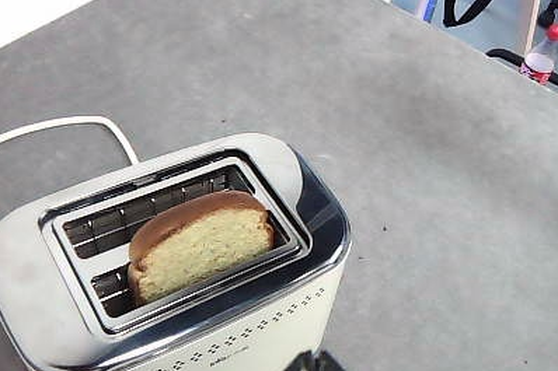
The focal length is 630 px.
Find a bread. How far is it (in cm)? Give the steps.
Location: (216, 230)
Edges: (128, 268), (266, 210)
Size in pixels = √((266 − 128)² + (268 − 210)²) = 150 px
True size ≈ 10.1 cm
Distance = focal length × true size ÷ size in pixels = 630 × 10.1 ÷ 150 = 42.4 cm
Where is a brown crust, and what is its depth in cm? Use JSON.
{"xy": [180, 216], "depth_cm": 41.8}
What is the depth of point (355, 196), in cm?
74.3
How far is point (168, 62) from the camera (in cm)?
83.6
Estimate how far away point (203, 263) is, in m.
0.432
